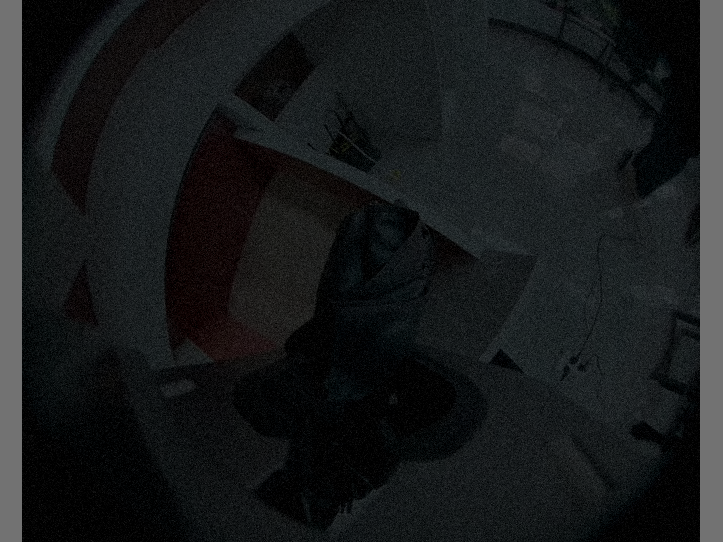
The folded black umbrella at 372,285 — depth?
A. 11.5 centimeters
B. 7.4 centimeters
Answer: B.
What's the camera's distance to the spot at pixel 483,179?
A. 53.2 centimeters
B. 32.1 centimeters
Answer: A.
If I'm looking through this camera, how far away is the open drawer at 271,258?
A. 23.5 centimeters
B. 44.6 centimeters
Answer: A.
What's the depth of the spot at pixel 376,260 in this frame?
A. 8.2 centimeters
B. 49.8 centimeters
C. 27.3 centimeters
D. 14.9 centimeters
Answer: A.
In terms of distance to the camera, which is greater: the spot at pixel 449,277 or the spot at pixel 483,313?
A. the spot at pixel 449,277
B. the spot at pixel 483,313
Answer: A.
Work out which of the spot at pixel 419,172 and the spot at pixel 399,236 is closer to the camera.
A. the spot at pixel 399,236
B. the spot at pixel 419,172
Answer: A.
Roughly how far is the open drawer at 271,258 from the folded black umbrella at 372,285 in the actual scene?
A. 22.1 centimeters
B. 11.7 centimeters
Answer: A.
